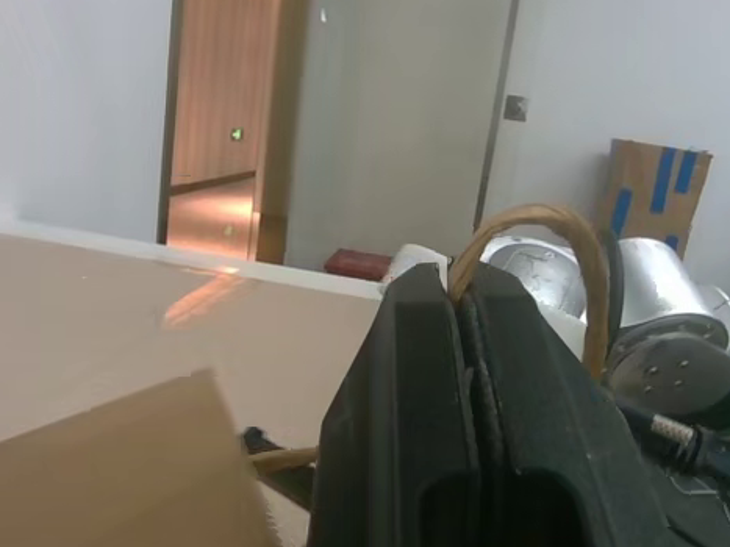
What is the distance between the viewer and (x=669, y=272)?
273 millimetres

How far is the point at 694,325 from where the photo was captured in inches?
10.07

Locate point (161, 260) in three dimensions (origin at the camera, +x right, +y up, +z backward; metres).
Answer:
(-0.273, 0.019, -0.844)

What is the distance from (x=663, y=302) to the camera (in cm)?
25.8

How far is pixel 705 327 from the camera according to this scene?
0.256m

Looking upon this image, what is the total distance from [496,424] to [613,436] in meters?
0.012

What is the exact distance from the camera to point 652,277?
26.9 cm

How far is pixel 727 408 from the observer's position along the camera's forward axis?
27.5cm

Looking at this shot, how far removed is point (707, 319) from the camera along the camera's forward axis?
255 millimetres

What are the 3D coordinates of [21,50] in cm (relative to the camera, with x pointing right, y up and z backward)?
(-47.2, 30.7, -85.1)

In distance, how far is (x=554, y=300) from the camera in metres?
0.231

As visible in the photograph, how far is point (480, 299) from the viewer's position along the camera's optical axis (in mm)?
77

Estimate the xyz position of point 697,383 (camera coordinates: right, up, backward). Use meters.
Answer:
(0.146, -0.048, -0.265)

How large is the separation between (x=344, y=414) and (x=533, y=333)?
0.023 meters
